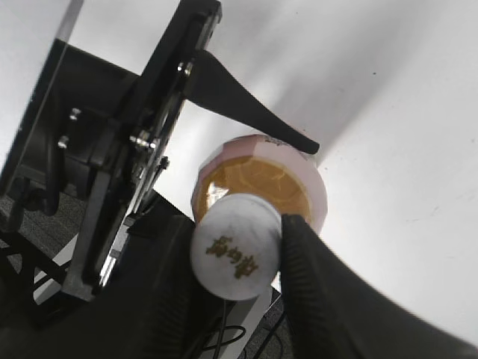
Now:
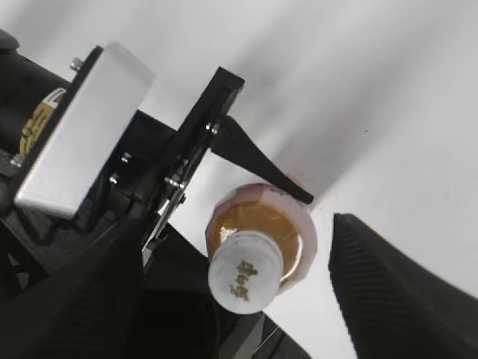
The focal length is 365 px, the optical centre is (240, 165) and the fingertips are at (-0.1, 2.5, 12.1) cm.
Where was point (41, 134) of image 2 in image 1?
out of view
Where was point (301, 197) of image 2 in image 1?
[303, 147]
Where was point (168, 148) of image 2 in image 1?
[131, 99]
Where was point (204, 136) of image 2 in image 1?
[176, 80]
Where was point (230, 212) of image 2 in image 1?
[217, 173]
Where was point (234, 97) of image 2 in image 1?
[211, 28]
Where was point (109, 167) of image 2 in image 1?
[57, 130]
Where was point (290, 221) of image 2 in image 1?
[292, 178]
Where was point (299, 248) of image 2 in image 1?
[307, 209]
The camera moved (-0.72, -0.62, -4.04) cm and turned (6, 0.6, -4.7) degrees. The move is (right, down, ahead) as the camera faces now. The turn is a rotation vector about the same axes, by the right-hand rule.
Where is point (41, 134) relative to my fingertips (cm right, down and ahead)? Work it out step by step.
Same point in image 1: out of view, so can't triangulate
Estimated depth ≈ 13.7 cm
Right of the camera = (x - centre x) · depth / focal length = (41 - 240) · 13.7 / 365 = -7.5 cm
Down from the camera = (y - centre y) · depth / focal length = (134 - 165) · 13.7 / 365 = -1.2 cm
Offset = (right, down, depth) - fingertips = (-7.5, -1.2, 13.7) - (-0.1, 2.5, 12.1) = (-7.4, -3.7, 1.6) cm
Between the fingers? no
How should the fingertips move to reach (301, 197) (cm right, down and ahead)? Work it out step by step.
Same point in image 1: (303, 147)
Lens distortion: small
Corrected for the turn = (303, 147) rotated by (-6, -0.6, 4.7) degrees = (299, 190)
Parallax in y = 190 - 197 = -7 px, too small to triangulate
Estimated depth ≈ 21.6 cm
Right of the camera = (x - centre x) · depth / focal length = (301 - 240) · 21.6 / 365 = 3.6 cm
Down from the camera = (y - centre y) · depth / focal length = (197 - 165) · 21.6 / 365 = 1.9 cm
Offset = (right, down, depth) - fingertips = (3.6, 1.9, 21.6) - (-0.1, 2.5, 12.1) = (3.7, -0.6, 9.5) cm
Between the fingers? no
